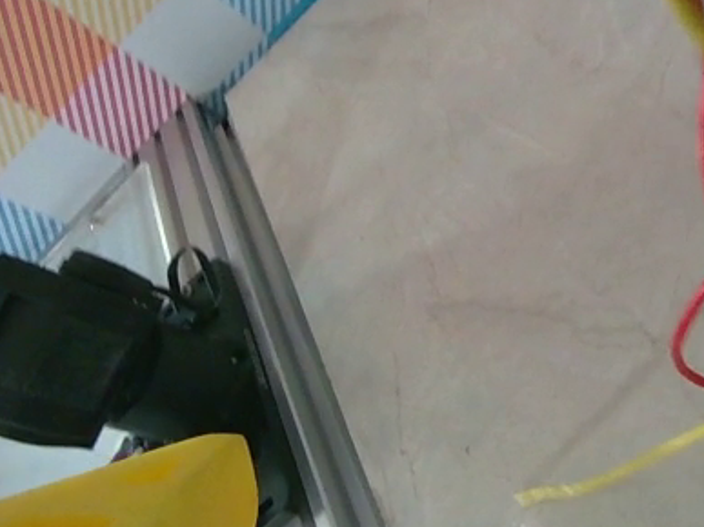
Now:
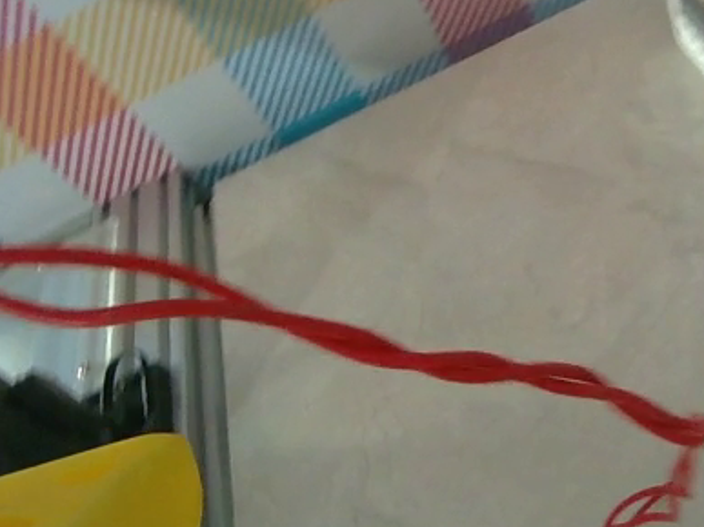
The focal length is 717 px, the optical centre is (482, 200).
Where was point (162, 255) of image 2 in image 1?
[196, 177]
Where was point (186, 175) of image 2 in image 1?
[198, 103]
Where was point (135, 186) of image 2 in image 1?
[155, 129]
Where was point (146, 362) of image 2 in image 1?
[204, 259]
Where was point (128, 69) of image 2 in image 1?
[104, 6]
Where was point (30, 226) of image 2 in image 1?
[73, 197]
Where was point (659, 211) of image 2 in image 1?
out of view
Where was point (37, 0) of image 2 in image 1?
out of view
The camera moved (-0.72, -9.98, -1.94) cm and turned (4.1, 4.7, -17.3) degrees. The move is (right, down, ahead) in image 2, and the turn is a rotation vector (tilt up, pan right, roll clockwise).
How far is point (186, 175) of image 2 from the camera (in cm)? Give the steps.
Same point in image 1: (198, 103)
Lens distortion: small
With the camera's turn undone = (198, 103) rotated by (-4.1, -4.7, 17.3) degrees = (168, 61)
Disparity in y = 61 - 175 = -114 px
Pixels from centre = 61 - 200 = -139 px
Depth = (focal length * move down - pixels from centre * move ahead) / disparity = (717 * (-9.98) - (-139) * (-1.94)) / (-114) = (-7155.66 - 269.66) / (-114) = -7425.32 / (-114) = 65.1 cm
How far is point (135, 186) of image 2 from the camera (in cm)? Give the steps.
Same point in image 1: (155, 129)
Lens distortion: small
With the camera's turn undone = (155, 129) rotated by (-4.1, -4.7, 17.3) degrees = (115, 72)
Disparity in y = 72 - 186 = -114 px
Pixels from centre = 72 - 200 = -128 px
Depth = (focal length * move down - pixels from centre * move ahead) / disparity = (717 * (-9.98) - (-128) * (-1.94)) / (-114) = (-7155.66 - 248.32) / (-114) = -7403.98 / (-114) = 64.9 cm
